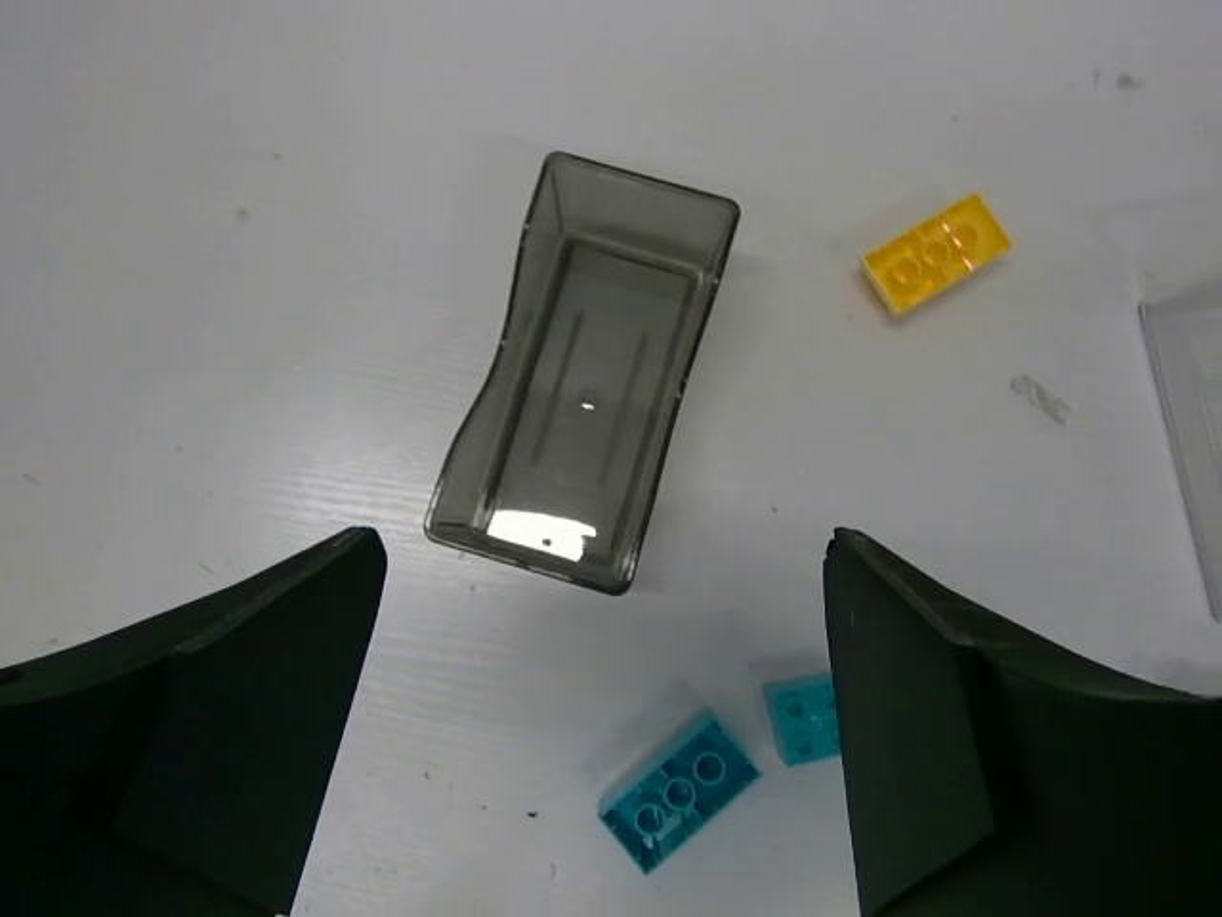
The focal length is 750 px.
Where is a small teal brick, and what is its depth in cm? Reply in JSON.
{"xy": [802, 719], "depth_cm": 31.5}
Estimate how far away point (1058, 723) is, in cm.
6.5
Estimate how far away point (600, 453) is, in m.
0.343
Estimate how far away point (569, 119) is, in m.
0.362
